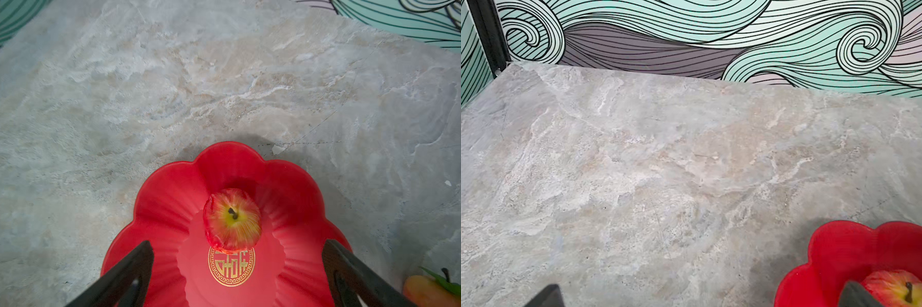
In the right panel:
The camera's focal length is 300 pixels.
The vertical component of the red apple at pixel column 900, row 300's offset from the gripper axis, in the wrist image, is 13.5 cm down.
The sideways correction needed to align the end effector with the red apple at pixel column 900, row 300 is 16.0 cm to the right.
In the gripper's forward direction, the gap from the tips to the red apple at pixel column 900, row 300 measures 9.0 cm.
